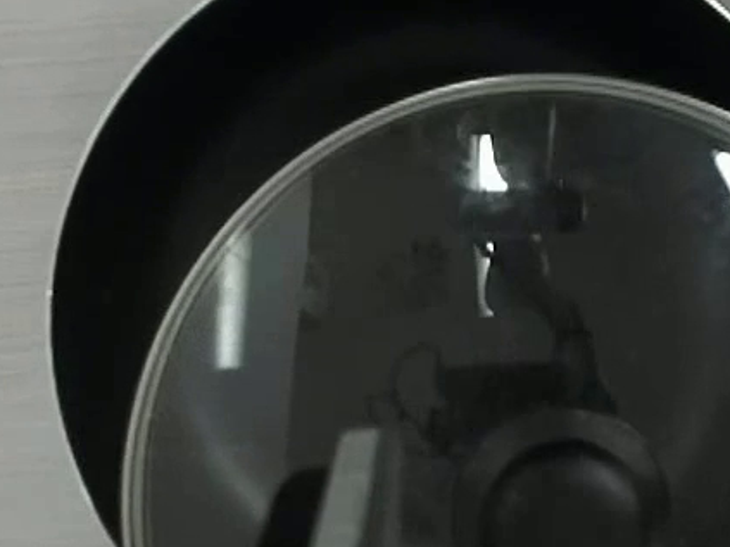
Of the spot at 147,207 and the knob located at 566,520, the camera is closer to the knob located at 566,520.
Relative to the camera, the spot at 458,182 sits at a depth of 36.3 centimeters.
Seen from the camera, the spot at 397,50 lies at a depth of 42.2 centimeters.
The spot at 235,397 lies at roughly 37.1 centimeters from the camera.
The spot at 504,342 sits 36.0 centimeters from the camera.
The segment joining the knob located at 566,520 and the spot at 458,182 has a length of 10.4 centimeters.
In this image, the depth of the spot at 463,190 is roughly 36.3 centimeters.
